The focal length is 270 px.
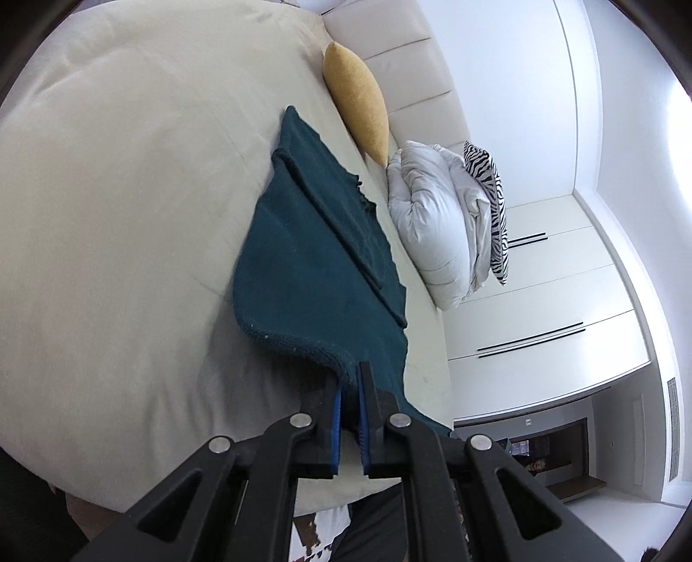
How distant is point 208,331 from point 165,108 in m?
0.197

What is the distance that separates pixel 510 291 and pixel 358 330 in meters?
2.074

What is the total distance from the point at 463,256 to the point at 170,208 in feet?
3.149

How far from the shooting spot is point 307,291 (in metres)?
0.290

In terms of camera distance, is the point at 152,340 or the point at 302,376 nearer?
the point at 152,340

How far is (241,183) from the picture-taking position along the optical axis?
0.757 ft

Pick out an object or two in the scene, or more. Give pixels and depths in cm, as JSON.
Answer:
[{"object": "dark teal knit garment", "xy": [320, 259], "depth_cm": 33.3}, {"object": "cream bed", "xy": [129, 215], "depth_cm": 12.2}, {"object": "white duvet", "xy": [437, 225], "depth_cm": 80.7}, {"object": "mustard cushion", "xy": [358, 101], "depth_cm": 57.7}, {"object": "zebra pillow", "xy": [493, 202], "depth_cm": 81.5}]

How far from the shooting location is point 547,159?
169.3 cm

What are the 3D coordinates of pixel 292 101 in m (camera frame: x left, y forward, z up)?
(0.094, 0.372, 0.347)

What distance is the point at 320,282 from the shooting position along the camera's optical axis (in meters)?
0.318

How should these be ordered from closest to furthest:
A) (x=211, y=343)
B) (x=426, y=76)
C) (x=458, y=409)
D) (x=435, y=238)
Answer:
(x=211, y=343), (x=435, y=238), (x=426, y=76), (x=458, y=409)

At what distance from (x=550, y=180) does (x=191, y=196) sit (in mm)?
2954

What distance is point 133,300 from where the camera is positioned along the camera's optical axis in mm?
120

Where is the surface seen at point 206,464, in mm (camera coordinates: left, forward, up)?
(38, 55, -46)

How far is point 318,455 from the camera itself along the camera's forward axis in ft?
0.225

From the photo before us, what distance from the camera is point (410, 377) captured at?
2.038 ft

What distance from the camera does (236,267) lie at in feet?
0.681

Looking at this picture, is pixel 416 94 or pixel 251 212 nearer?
pixel 251 212
